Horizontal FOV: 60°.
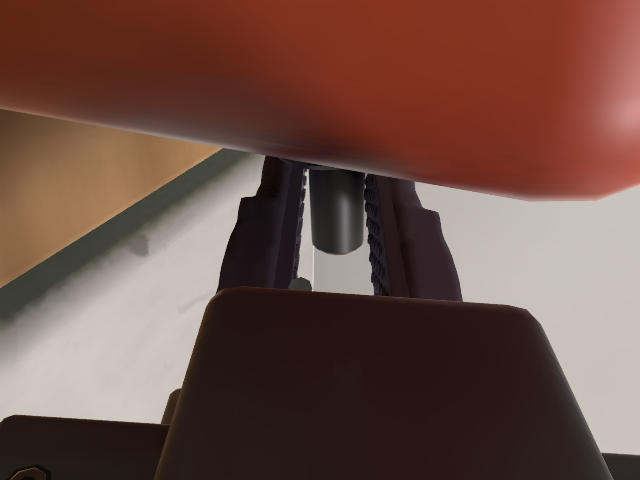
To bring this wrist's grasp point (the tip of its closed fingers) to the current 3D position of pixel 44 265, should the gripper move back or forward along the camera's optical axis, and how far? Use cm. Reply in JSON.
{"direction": "forward", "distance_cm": 4.7}

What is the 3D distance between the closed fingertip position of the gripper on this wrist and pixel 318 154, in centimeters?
10.5

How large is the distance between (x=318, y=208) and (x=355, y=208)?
11 millimetres

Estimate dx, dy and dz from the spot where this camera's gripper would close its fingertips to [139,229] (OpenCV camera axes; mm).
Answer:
(-84, 17, 73)

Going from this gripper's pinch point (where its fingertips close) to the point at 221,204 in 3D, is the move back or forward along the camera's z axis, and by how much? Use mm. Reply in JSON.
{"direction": "forward", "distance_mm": 110}

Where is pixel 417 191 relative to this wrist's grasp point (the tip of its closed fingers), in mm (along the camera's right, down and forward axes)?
(72, -17, 270)

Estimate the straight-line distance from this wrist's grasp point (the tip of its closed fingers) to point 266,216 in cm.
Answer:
5.0

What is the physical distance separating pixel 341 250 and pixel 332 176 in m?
0.025

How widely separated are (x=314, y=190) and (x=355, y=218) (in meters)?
0.015

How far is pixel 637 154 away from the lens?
47 millimetres

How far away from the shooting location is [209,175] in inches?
11.12

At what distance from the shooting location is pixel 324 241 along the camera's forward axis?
0.169 meters

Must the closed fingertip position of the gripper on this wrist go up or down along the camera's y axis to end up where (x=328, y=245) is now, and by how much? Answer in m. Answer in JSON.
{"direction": "down", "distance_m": 0.024}

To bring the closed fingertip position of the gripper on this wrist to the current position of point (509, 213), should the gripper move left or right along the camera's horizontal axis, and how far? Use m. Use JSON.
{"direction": "right", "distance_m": 0.137}

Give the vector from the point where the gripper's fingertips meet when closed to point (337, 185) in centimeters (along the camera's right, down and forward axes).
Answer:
(0.0, 0.6, -0.9)

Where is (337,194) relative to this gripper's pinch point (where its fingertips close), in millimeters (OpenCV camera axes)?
(0, 9, -8)

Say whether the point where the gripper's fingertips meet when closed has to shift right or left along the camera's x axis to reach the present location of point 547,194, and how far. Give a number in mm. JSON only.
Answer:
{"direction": "right", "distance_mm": 17}

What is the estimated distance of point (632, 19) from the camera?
4.1 cm

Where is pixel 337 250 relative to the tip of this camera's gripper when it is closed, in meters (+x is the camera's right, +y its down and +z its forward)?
(0.000, 0.025, 0.002)

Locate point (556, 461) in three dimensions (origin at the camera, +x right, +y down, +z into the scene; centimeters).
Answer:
(1.6, 1.5, 3.7)
